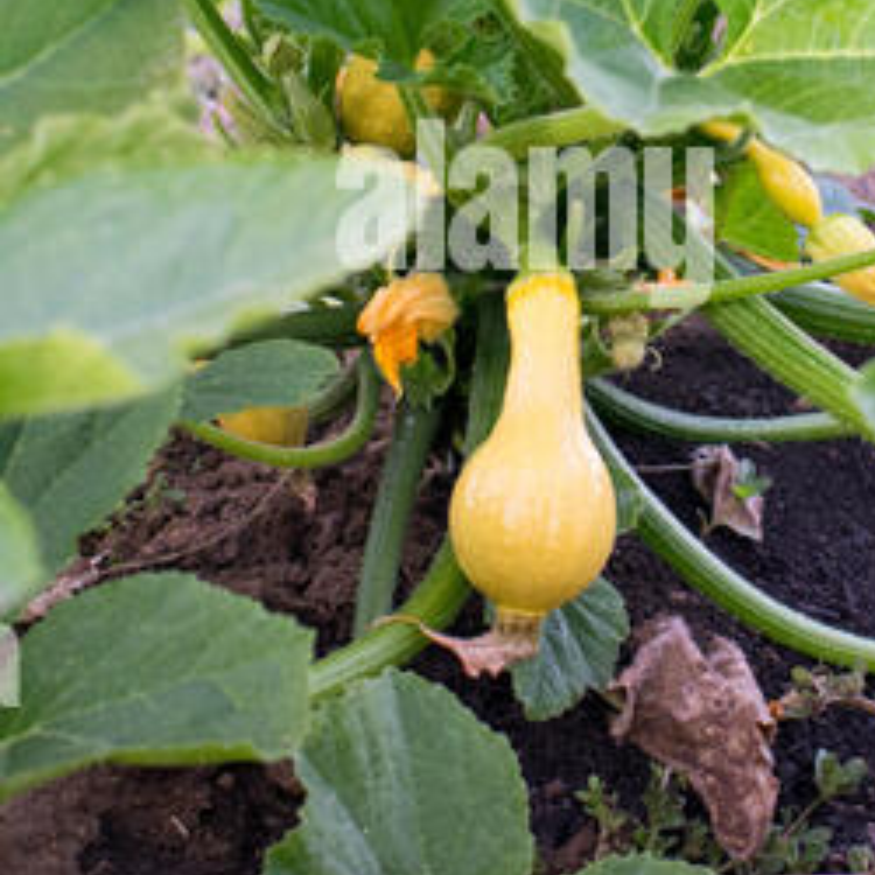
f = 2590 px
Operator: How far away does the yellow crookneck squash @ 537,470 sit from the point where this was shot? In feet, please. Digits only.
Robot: 3.7
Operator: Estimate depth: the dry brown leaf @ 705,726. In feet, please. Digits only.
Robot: 4.1
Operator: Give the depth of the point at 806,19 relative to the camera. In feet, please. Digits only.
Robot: 3.7
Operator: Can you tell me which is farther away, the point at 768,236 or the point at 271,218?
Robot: point at 768,236
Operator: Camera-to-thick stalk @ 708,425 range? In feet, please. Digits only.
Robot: 4.8
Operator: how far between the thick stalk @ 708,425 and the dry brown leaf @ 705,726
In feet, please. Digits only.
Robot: 0.8
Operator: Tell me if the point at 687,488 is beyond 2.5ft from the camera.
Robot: yes
